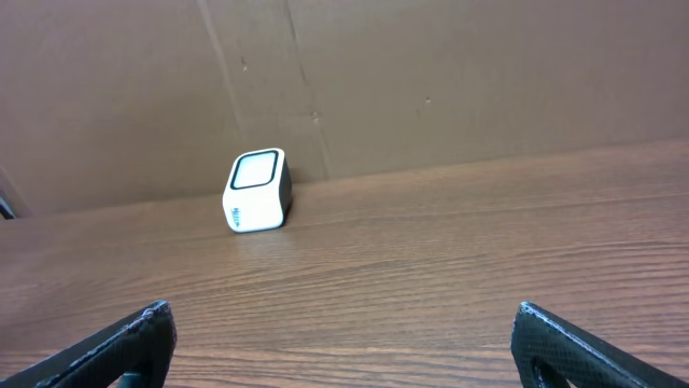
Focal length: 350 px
- closest to lens, the point at (383, 95) or the point at (166, 155): point at (383, 95)
- distance camera to the point at (196, 268) (inches): 19
- the point at (113, 107) distance to camera (inches): 27
